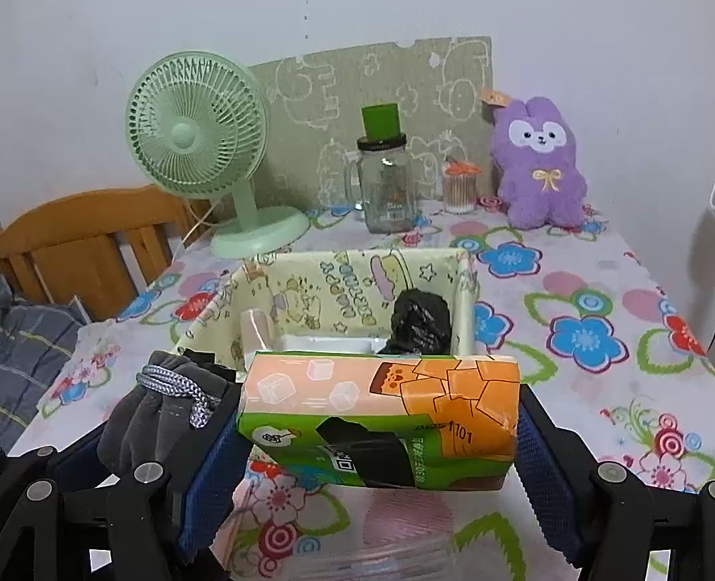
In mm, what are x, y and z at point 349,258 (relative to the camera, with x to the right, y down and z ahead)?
(-7, -27, 342)

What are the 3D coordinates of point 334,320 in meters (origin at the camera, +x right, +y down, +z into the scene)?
(-0.021, 0.027, 0.371)

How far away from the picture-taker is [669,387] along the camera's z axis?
263 mm

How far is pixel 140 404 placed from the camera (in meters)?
0.124

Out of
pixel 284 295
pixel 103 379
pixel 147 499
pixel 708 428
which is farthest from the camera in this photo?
pixel 103 379

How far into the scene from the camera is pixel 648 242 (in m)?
0.662

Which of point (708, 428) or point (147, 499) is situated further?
point (708, 428)

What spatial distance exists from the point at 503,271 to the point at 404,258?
0.624 ft

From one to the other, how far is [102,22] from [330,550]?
967mm

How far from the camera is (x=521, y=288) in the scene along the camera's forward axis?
0.427 metres

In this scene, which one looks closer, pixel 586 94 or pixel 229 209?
pixel 586 94

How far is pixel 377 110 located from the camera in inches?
20.50

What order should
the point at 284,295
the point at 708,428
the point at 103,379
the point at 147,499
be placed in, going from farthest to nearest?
1. the point at 103,379
2. the point at 284,295
3. the point at 708,428
4. the point at 147,499

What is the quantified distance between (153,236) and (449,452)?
34.40 inches

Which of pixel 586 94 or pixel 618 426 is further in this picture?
pixel 586 94

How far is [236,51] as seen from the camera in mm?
615

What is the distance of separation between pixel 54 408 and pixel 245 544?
31.2cm

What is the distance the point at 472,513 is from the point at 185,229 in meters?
0.746

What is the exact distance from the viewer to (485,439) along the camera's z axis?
0.282ft

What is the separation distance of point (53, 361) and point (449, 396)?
40.41 inches

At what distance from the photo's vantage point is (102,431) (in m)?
0.120

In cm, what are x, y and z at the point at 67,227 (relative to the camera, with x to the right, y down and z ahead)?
(-75.0, -15.7, 84.5)

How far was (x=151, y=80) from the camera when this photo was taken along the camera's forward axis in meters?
0.445
